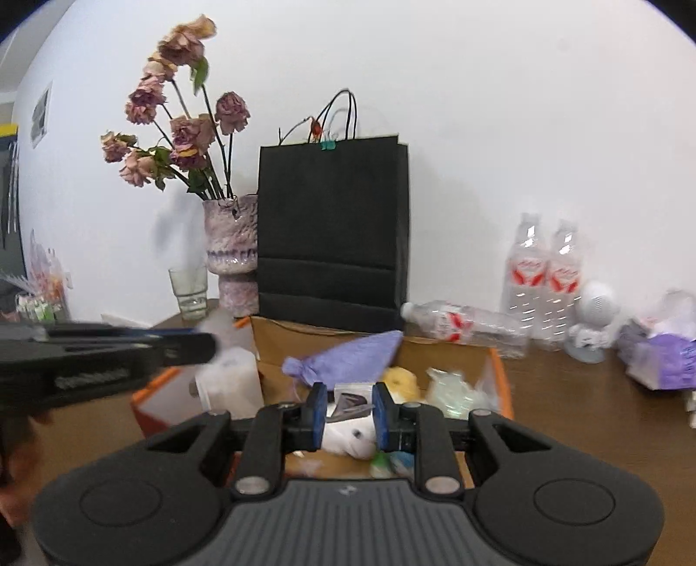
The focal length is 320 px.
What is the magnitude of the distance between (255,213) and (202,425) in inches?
22.16

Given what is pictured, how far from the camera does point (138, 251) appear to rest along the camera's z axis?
0.869 metres

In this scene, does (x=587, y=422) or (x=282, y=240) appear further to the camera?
(x=282, y=240)

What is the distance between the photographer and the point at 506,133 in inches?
17.47

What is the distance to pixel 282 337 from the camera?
0.443 metres

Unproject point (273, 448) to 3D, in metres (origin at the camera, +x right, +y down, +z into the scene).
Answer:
(-0.018, 0.032, 0.071)

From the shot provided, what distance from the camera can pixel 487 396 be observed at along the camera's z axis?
0.972ft

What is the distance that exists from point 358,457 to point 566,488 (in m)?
0.252

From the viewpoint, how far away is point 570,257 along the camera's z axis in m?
0.436

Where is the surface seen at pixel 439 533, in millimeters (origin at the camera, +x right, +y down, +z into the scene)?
(15, 36, 43)

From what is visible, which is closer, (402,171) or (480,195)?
(402,171)

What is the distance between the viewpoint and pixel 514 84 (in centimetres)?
40.1

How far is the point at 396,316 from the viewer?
512mm

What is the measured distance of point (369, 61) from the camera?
0.472 metres

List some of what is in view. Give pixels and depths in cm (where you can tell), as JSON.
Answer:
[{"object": "purple cloth pouch", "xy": [352, 358], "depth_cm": 36.5}, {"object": "white canister", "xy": [228, 383], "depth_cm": 29.2}, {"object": "orange cardboard box", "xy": [501, 375], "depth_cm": 30.5}, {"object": "black paper bag", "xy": [332, 230], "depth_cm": 50.2}, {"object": "white plush toy", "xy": [348, 436], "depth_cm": 28.1}, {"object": "glass", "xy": [190, 289]}]

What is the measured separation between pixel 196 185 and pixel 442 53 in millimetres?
529

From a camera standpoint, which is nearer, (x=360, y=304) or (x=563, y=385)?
(x=563, y=385)

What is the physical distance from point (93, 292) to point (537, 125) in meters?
1.607
